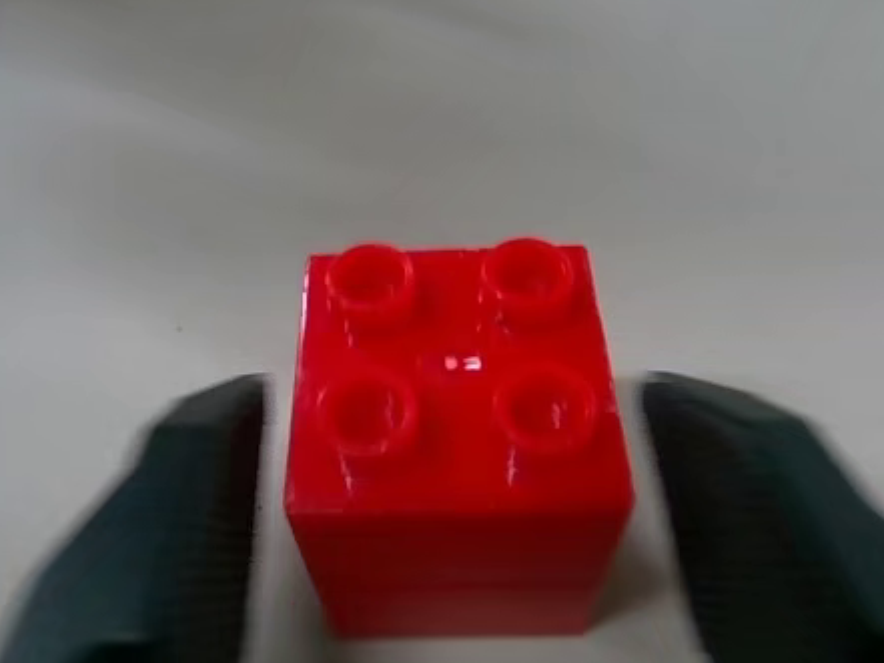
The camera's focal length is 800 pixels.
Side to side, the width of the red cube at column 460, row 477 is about 3.2 centimeters.
